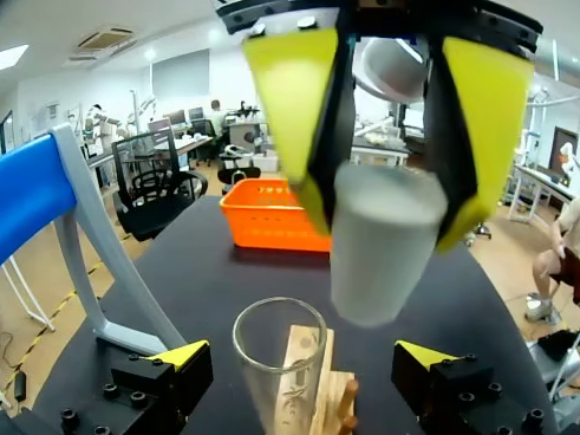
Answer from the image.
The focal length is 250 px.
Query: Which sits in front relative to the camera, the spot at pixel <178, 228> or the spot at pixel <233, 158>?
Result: the spot at pixel <178, 228>
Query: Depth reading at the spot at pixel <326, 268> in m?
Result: ~0.40 m
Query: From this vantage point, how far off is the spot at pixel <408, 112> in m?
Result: ~4.27 m
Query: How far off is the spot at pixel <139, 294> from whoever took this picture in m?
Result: ~0.20 m
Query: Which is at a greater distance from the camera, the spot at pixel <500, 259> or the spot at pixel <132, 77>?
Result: the spot at pixel <132, 77>
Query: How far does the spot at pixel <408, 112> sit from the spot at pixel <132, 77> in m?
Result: ~6.01 m
